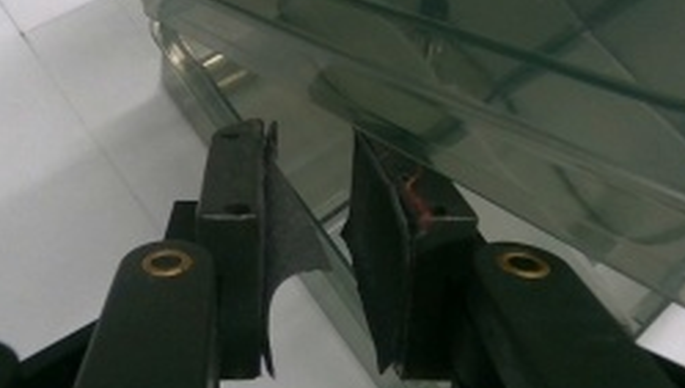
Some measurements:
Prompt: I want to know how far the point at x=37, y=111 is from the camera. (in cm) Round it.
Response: About 16 centimetres

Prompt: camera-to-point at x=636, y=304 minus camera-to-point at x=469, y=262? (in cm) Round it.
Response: About 12 centimetres

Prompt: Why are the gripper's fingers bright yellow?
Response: The gripper's fingers aren't yellow; they are black.

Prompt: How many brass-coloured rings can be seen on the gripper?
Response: There are two brass-coloured rings on the gripper.

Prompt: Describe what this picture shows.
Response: A black two-fingered gripper with torn-looking dark pads is open in front of a clear, greenish see-through object above a pale tiled surface.

